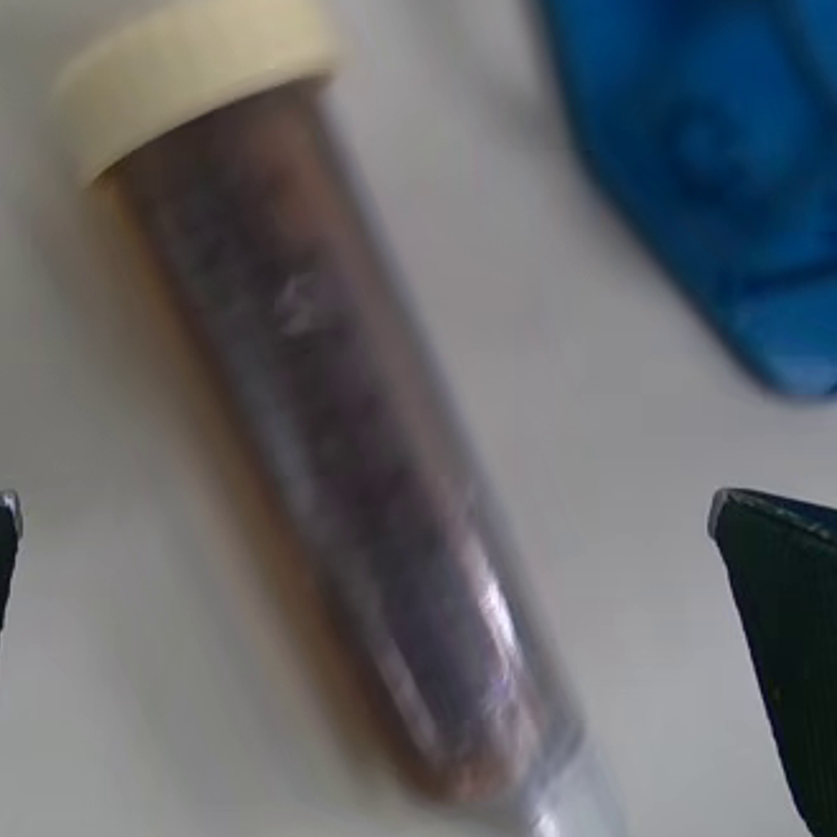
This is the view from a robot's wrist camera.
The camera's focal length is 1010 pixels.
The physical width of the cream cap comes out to 13 millimetres.
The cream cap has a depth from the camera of 116 millimetres.
